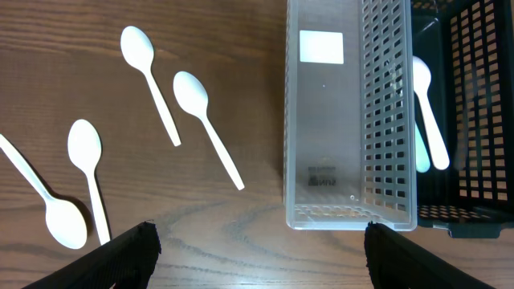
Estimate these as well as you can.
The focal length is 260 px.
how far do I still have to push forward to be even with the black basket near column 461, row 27 Roughly 30.1 centimeters.
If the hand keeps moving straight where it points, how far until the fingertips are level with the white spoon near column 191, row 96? Roughly 25.2 centimeters.
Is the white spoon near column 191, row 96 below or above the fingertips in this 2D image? Above.
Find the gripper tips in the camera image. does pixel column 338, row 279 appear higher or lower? Lower.
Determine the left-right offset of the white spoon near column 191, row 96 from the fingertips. Left 8.6 centimeters.
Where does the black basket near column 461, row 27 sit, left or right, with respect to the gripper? Right.
